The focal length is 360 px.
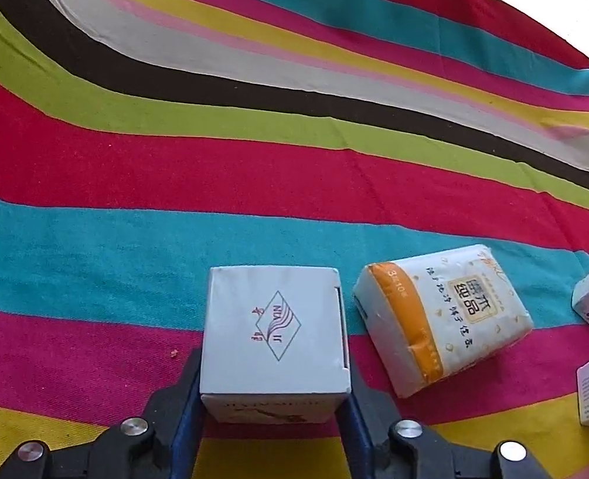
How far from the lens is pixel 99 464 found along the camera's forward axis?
5.6 centimetres

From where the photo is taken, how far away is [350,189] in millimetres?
209

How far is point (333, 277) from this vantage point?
109 mm

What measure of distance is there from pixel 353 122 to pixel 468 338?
19.1cm

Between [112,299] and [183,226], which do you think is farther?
[183,226]

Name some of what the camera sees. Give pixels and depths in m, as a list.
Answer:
- striped multicolour cloth (159,164): 0.193 m
- small white cube box (273,337): 0.094 m
- tissue pack (443,316): 0.126 m

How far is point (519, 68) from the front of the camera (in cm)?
43.4

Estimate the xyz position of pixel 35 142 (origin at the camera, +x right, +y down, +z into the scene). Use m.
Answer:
(-0.152, -0.061, 0.170)

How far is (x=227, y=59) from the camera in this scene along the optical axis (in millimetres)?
288

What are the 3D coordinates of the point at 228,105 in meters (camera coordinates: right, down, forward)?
(-0.046, -0.097, 0.245)

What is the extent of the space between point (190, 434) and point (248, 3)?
41.9 centimetres

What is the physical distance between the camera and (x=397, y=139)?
26.2cm

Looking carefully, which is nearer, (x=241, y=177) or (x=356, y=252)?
(x=356, y=252)

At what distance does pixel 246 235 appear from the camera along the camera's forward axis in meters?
0.17

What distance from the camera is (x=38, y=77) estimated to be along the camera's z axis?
175mm

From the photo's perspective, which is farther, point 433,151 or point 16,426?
point 433,151

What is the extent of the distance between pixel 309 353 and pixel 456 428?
0.09 meters

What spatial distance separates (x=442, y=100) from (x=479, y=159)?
4.28 inches
